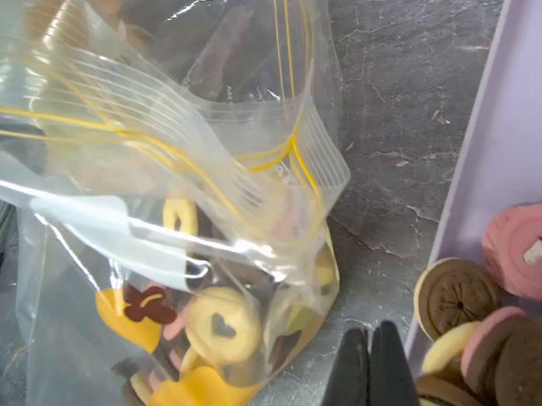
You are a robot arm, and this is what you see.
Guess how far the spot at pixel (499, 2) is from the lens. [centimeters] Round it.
Around 16 cm

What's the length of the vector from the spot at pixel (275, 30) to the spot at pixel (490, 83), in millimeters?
Around 123 mm

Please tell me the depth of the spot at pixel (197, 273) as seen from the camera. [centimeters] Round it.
Around 15 cm

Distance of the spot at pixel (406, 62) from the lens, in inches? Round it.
Around 8 in

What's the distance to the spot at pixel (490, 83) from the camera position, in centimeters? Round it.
Around 15 cm

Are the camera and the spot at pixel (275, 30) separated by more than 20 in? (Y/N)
N

